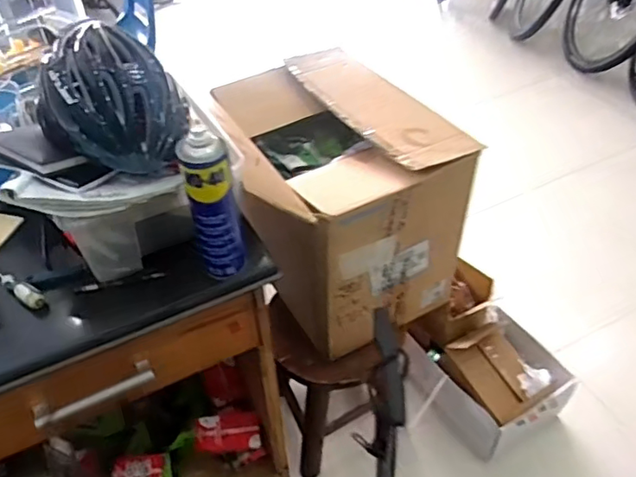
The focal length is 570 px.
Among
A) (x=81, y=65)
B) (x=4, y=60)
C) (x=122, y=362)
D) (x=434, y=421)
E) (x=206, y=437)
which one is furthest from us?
(x=434, y=421)

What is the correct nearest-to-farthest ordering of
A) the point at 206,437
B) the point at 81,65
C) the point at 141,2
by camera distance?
the point at 81,65 < the point at 206,437 < the point at 141,2

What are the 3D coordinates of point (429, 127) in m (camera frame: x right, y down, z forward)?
(0.220, -0.221, 1.156)

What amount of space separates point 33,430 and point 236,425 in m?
0.543

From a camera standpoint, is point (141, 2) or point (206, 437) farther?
point (141, 2)

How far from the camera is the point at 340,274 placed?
111.0 centimetres

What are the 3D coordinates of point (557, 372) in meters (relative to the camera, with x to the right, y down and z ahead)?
(0.634, 0.357, 1.566)

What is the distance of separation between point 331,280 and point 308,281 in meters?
0.082

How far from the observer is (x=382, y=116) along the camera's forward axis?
1.222 m

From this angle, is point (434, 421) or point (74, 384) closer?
point (74, 384)

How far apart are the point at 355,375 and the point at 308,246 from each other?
38.8cm

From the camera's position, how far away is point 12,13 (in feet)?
3.608

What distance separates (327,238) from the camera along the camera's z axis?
1027 millimetres

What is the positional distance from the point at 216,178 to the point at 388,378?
44.0 cm

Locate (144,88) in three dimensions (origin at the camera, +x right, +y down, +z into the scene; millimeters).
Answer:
(-245, -213, 796)

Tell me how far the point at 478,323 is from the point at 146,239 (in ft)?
3.563

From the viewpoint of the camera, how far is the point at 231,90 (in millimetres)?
1317

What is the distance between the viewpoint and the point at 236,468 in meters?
1.348

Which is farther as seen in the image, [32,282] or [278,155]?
[278,155]

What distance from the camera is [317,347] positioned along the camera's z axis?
1311mm

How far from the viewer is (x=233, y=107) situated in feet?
4.288

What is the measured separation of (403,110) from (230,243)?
1.874 ft

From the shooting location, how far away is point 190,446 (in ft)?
4.546
